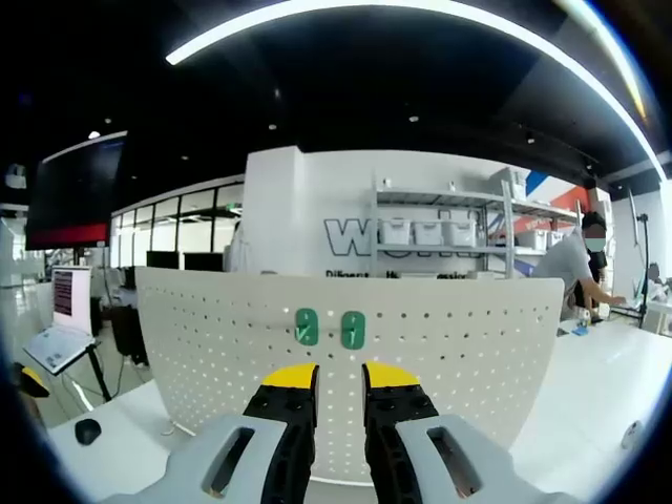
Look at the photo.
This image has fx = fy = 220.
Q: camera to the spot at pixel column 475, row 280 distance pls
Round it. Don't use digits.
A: Twenty-one centimetres.
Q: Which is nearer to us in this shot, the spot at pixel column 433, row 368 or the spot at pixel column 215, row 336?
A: The spot at pixel column 433, row 368.
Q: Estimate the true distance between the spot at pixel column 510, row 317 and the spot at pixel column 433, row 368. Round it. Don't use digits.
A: Twelve centimetres.
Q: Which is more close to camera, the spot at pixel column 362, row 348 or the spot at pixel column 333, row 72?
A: The spot at pixel column 362, row 348.
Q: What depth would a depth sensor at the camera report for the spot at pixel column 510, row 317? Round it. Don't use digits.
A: Twenty-one centimetres.
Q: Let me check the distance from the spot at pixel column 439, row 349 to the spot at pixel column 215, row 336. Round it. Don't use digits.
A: Twenty-nine centimetres.
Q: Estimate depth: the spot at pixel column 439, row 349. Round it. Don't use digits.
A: Twenty-two centimetres.
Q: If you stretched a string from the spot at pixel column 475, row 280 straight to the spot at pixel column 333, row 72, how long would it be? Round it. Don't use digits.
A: Two hundred four centimetres.
